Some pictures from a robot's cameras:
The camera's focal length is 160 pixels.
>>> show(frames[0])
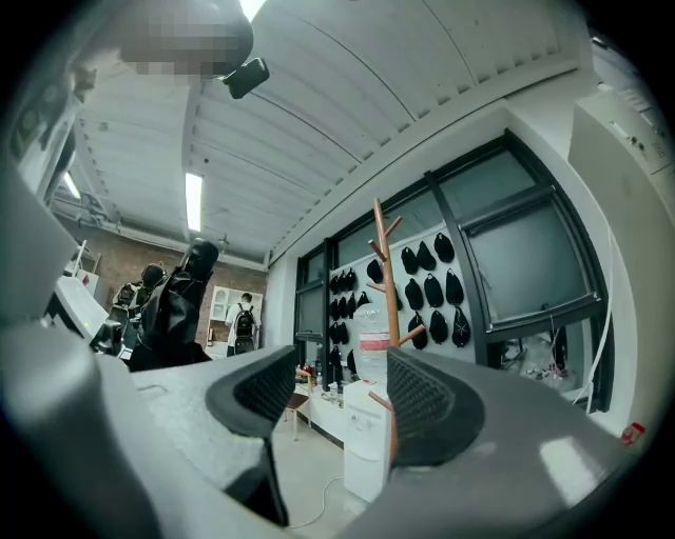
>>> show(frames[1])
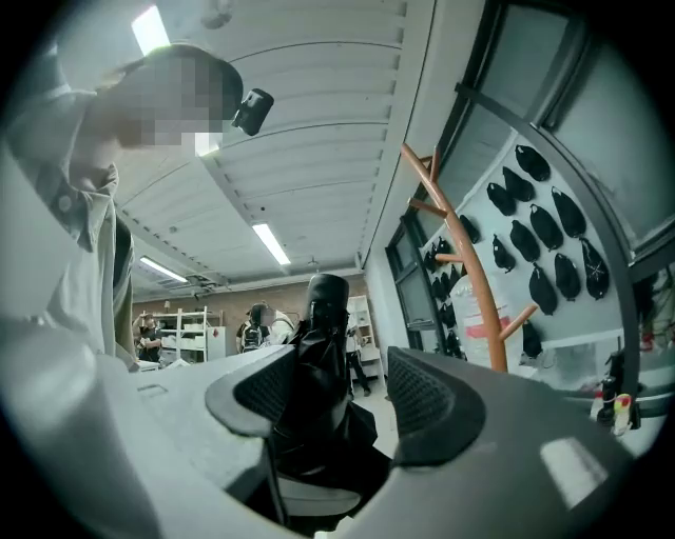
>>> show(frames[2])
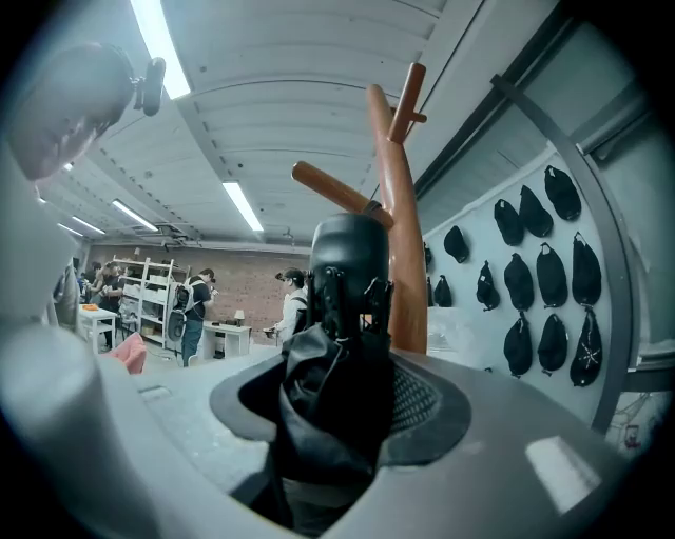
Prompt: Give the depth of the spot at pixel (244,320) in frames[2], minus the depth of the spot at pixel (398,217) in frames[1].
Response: 96.0 cm

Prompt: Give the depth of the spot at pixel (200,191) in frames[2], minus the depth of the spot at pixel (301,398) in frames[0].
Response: 36.6 cm

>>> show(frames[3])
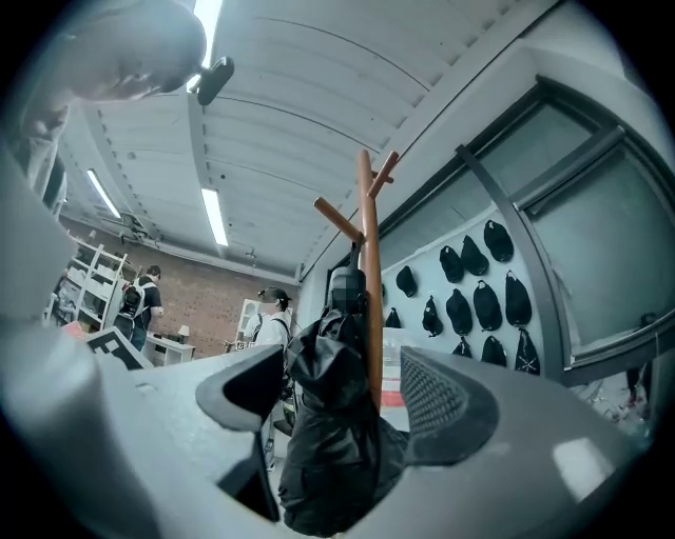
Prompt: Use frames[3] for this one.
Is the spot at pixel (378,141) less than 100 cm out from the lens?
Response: no

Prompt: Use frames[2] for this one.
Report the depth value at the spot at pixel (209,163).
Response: 123.7 cm

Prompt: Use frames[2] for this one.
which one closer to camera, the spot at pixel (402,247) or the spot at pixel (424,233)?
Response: the spot at pixel (402,247)

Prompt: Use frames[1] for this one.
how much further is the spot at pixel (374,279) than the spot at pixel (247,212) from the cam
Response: 114.4 cm

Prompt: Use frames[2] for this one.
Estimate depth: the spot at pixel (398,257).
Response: 11.2 cm

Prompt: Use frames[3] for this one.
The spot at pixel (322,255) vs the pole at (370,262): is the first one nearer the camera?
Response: no

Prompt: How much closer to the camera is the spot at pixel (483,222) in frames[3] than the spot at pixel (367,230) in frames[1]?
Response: 200.1 cm

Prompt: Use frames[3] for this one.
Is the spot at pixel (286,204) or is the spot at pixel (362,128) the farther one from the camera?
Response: the spot at pixel (286,204)

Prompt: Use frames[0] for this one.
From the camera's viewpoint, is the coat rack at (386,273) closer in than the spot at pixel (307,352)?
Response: yes

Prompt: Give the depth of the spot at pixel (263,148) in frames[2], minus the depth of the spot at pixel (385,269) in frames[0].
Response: 81.0 cm

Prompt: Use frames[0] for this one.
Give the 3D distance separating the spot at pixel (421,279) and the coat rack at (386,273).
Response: 95.1 cm

